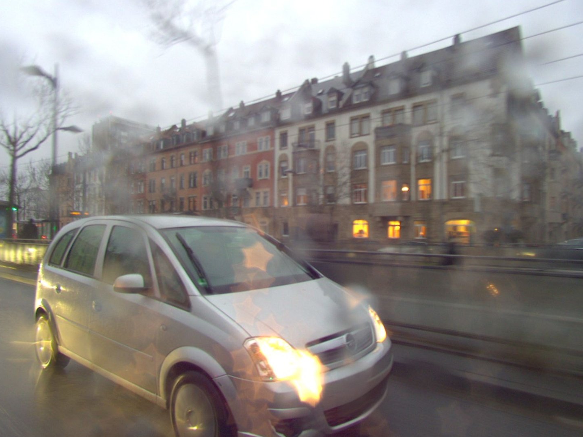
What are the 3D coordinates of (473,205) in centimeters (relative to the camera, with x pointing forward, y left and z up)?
(3512, -1565, 106)

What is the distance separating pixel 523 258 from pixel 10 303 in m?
15.8

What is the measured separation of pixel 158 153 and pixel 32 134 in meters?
52.5

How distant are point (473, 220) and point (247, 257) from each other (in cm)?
3480

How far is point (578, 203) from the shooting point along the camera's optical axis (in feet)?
224

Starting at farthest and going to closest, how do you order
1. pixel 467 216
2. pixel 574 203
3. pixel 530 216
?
pixel 574 203
pixel 530 216
pixel 467 216

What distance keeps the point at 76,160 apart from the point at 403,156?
29438 mm

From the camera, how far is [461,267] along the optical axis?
14.9 metres

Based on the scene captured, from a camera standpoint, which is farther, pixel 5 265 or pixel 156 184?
pixel 156 184

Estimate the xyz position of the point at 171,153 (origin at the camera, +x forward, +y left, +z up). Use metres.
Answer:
(65.28, 19.41, 10.26)

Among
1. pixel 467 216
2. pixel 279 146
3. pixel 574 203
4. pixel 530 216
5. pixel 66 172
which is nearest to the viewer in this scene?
pixel 467 216

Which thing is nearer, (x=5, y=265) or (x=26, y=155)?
(x=5, y=265)

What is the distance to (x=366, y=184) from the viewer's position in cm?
4180

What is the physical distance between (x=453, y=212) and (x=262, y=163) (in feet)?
81.2

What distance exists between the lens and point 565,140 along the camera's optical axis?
2481 inches

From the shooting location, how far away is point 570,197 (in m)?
64.0

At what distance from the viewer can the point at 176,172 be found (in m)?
64.2

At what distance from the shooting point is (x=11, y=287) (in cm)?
1070

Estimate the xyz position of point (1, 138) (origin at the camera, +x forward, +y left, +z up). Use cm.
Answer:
(1630, 1182, 317)

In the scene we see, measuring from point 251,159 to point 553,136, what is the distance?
3941cm

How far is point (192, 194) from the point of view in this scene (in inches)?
2414

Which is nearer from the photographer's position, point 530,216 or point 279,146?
point 530,216

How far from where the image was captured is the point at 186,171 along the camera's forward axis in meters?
62.5
